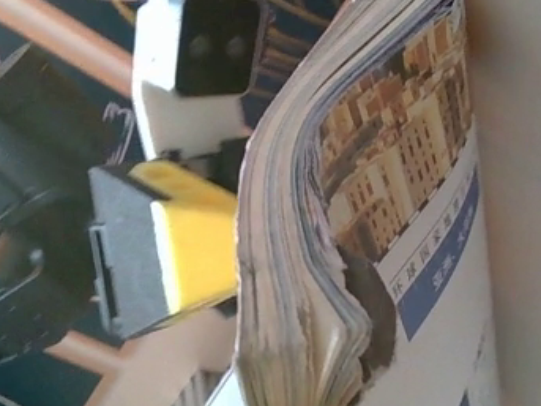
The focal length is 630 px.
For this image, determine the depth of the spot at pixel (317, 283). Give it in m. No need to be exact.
0.08 m.
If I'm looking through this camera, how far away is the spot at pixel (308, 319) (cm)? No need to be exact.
8 cm.
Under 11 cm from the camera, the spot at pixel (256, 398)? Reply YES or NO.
YES.
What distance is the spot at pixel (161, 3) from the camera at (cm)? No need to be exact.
25 cm.
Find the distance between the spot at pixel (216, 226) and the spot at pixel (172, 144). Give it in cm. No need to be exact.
9 cm.
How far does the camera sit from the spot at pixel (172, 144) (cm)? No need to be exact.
27 cm.
